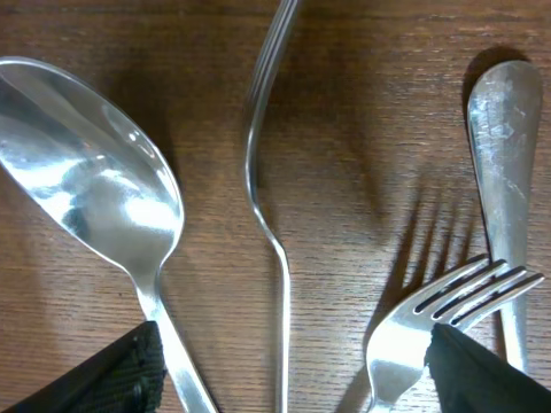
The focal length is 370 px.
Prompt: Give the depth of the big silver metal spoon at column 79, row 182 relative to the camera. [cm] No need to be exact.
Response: 11cm

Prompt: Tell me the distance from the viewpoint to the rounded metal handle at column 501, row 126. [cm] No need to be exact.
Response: 10cm

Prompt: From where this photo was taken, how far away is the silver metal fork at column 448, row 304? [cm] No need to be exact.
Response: 12cm

